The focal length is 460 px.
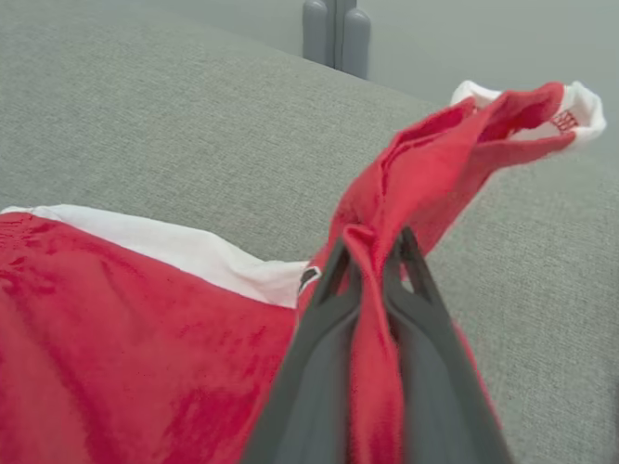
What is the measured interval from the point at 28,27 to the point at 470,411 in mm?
472

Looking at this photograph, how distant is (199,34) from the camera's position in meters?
0.412

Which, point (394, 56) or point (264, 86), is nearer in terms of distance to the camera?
point (264, 86)

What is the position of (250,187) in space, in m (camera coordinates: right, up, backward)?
(-0.038, 0.028, -0.299)

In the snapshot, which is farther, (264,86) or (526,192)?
(264,86)

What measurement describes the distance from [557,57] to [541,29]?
4.5 centimetres

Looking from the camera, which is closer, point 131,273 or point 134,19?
point 131,273

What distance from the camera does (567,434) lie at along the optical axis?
22.1 centimetres

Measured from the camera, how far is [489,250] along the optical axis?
0.907ft

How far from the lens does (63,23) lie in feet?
1.335

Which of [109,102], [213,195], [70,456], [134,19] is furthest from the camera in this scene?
[134,19]

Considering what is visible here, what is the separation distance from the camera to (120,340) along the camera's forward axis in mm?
214

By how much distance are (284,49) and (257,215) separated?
1.856ft

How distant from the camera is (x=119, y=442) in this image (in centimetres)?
19.4

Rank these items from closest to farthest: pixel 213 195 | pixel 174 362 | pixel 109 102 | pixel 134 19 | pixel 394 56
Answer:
pixel 174 362 → pixel 213 195 → pixel 109 102 → pixel 134 19 → pixel 394 56

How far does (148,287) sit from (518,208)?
231 millimetres

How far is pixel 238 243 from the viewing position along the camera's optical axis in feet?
0.905

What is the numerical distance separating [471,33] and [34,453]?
24.77 inches

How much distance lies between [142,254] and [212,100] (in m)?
0.151

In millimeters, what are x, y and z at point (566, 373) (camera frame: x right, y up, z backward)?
(136, -76, -236)

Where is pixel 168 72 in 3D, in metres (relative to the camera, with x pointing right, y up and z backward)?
(-0.111, 0.126, -0.367)

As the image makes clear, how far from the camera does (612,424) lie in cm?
22.2

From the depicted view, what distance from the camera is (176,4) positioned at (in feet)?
2.587
